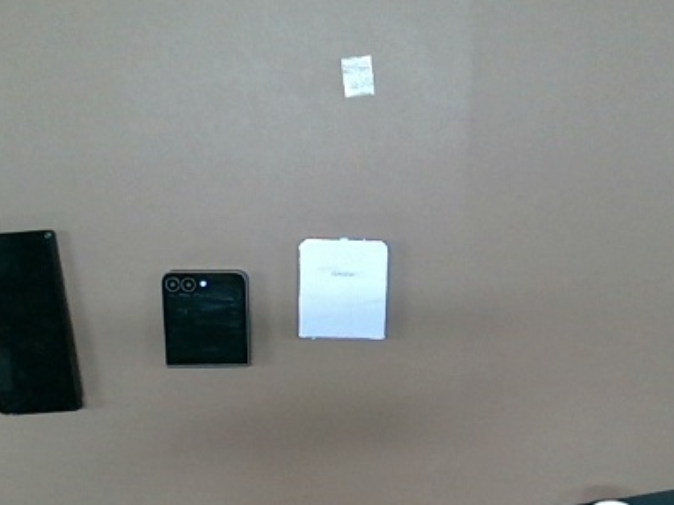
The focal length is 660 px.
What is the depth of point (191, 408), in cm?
59.8
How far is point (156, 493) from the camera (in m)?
0.617
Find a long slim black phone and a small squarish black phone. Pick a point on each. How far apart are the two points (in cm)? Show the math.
Long slim black phone: pixel (14, 265), depth ≈ 54.9 cm
Small squarish black phone: pixel (207, 307), depth ≈ 56.4 cm
Difference in the image plane ≈ 16.2 cm
Depth difference = 56.4 − 54.9 = 1.5 cm
Total distance = √(difference in the image plane² + depth difference²) = √(16.2² + 1.5²) = 16.3 cm
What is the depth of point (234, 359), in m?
0.575
